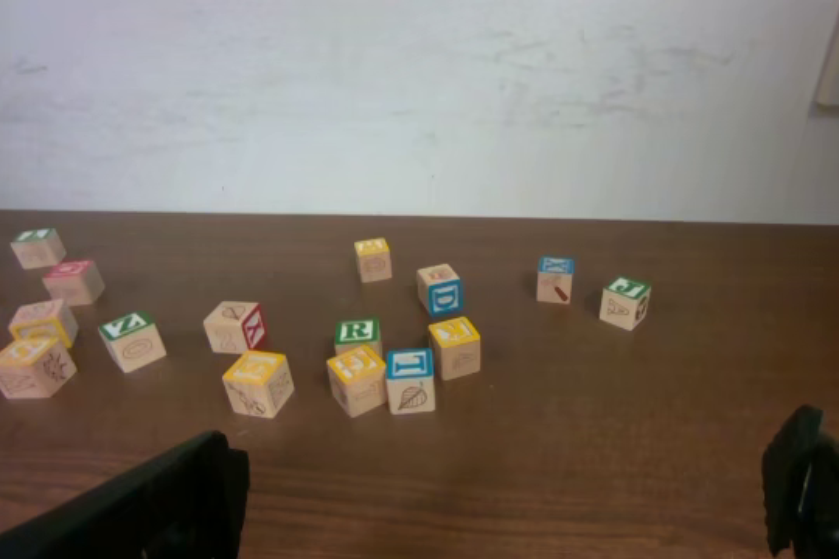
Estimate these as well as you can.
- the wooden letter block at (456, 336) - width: 3.3cm
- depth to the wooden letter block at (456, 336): 36.6cm
